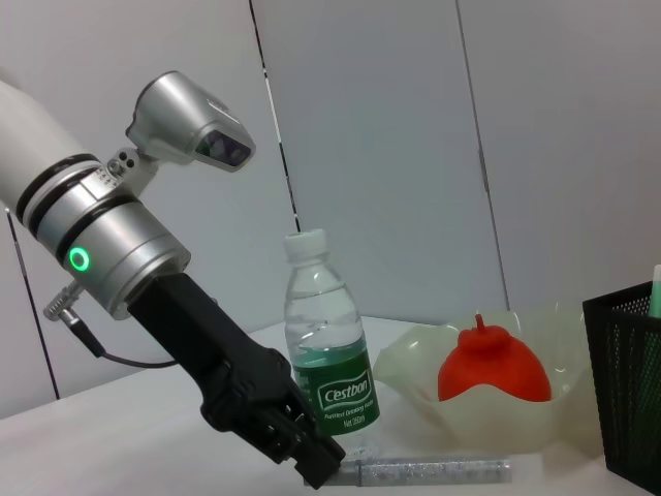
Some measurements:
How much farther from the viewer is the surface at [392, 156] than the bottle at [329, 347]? The difference in camera distance, the surface at [392, 156] minus the bottle at [329, 347], is 14.0 in.
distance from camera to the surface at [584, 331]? The camera sees the surface at [584, 331] at a depth of 21.6 in.
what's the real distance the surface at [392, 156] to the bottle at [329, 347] Straight-line distance, the surface at [392, 156] to the bottle at [329, 347]: 16.2 in.
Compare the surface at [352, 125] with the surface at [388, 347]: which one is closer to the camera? Weighing the surface at [352, 125] against the surface at [388, 347] for camera distance, the nearer is the surface at [388, 347].
